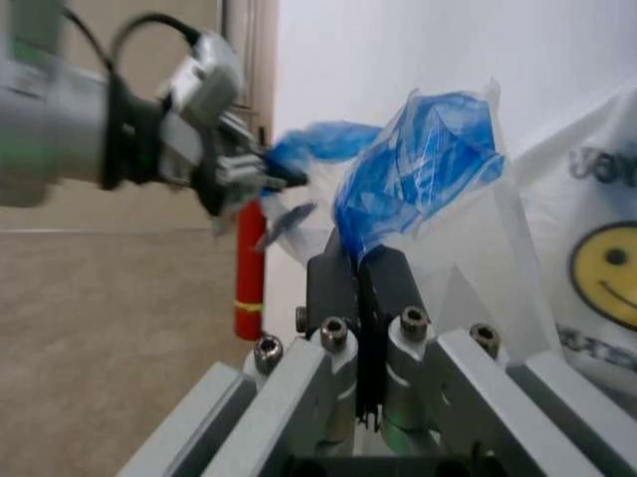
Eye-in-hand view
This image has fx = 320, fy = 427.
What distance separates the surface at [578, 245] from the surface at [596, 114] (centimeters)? Looks like 11.0 centimeters.
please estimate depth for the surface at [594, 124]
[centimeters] I'd estimate 35.2 centimeters.
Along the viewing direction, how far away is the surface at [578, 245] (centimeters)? The surface at [578, 245] sits about 36.5 centimeters away.
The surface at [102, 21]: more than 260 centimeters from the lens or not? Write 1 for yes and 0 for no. 0
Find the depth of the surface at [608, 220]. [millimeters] I'd estimate 346 millimeters.
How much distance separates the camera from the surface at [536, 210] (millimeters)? Close to 401 millimeters.
